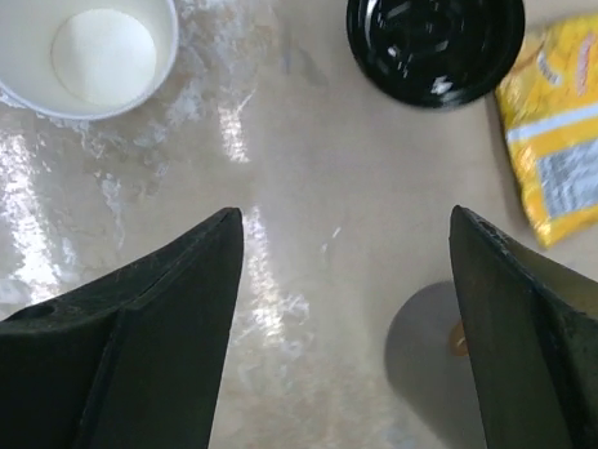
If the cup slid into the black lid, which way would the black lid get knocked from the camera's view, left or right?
right
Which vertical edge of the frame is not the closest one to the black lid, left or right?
left
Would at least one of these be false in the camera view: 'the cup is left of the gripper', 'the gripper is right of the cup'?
no
